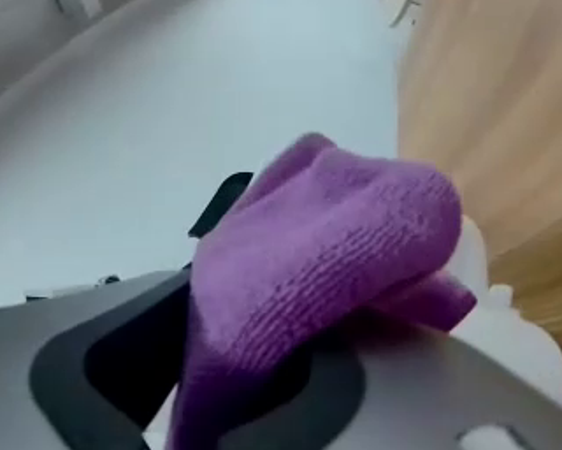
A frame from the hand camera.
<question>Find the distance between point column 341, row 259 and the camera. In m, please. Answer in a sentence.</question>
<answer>From the viewpoint of this photo, point column 341, row 259 is 0.073 m away.</answer>
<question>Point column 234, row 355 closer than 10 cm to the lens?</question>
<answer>Yes</answer>
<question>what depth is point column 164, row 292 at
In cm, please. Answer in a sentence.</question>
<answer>Point column 164, row 292 is at a depth of 7.8 cm.</answer>
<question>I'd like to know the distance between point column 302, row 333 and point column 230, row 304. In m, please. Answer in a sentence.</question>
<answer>Point column 302, row 333 and point column 230, row 304 are 0.021 m apart.</answer>
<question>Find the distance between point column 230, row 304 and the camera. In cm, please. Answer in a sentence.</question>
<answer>The estimated depth of point column 230, row 304 from the camera is 7.7 cm.</answer>
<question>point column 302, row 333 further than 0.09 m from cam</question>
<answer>No</answer>
